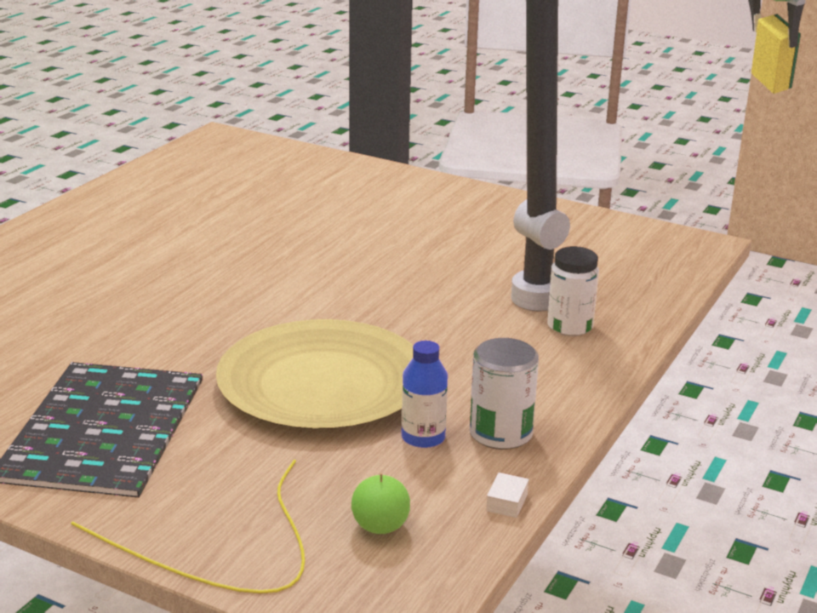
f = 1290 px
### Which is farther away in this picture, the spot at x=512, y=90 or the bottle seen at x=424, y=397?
spot at x=512, y=90

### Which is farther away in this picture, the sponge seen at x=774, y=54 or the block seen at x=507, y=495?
sponge

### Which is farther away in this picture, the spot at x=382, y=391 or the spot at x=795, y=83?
spot at x=795, y=83

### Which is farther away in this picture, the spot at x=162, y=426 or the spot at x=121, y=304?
spot at x=121, y=304

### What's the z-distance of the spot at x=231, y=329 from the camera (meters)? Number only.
1.71

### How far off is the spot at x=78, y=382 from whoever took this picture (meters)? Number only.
1.56

